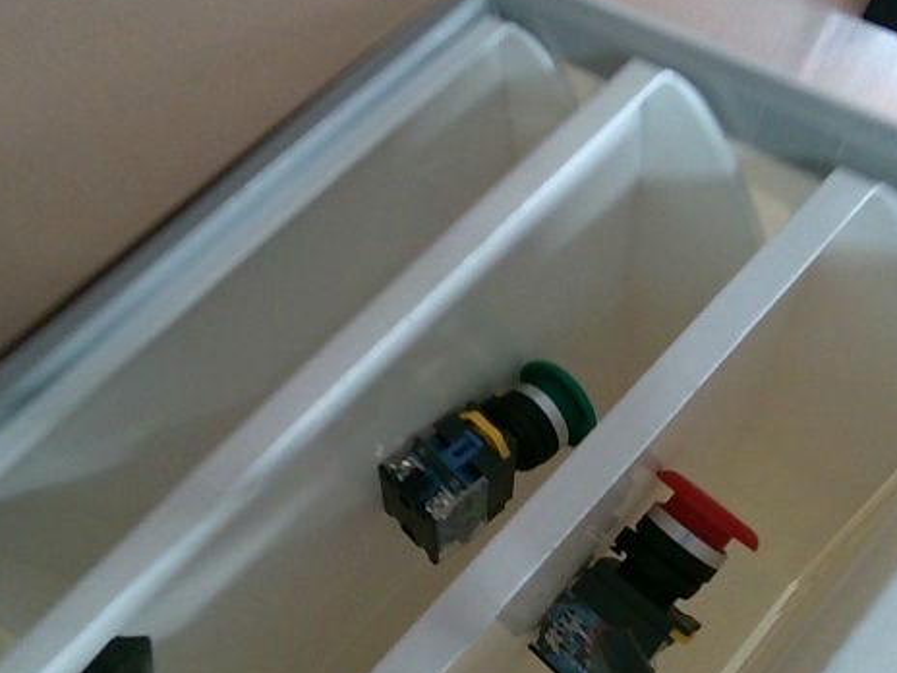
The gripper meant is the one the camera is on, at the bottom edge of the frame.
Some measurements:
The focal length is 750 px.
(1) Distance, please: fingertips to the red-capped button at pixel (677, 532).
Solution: ~10.7 centimeters
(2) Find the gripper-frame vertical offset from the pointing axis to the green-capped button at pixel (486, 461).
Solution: up by 2.3 centimeters
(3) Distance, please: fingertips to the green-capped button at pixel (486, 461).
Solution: ~9.6 centimeters
